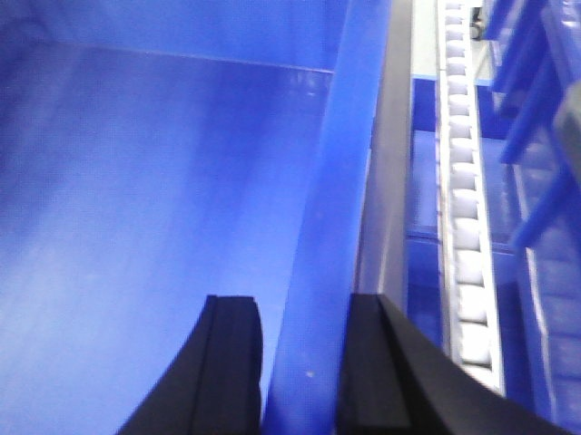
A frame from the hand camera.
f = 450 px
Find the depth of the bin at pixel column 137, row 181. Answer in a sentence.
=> The bin at pixel column 137, row 181 has a depth from the camera of 0.310 m.
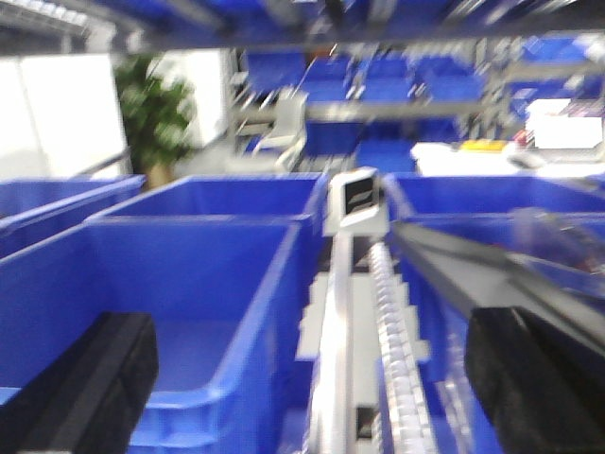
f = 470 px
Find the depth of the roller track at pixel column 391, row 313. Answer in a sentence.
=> The roller track at pixel column 391, row 313 has a depth from the camera of 0.761 m.
